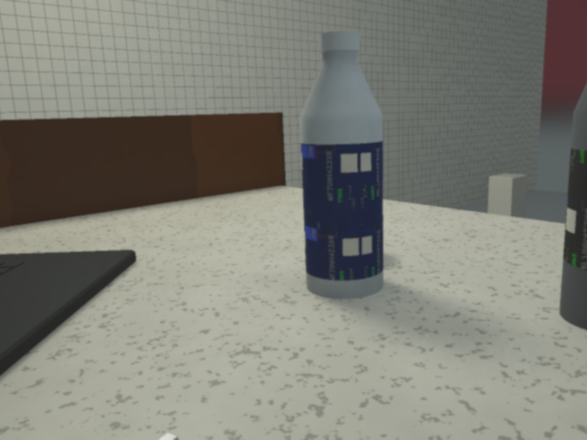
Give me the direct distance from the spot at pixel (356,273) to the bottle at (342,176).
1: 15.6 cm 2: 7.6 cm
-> 2: 7.6 cm
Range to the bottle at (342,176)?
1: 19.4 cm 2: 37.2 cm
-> 2: 37.2 cm
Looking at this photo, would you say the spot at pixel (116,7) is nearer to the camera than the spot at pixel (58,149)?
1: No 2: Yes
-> 1: No
